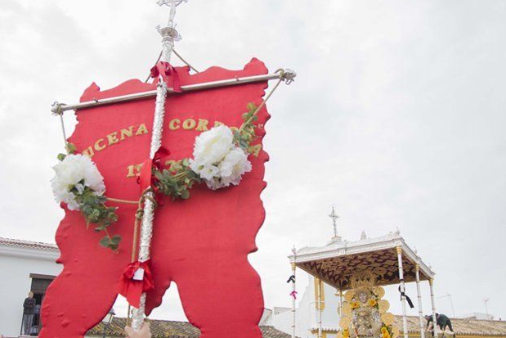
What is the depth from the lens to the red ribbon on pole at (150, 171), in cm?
305.5
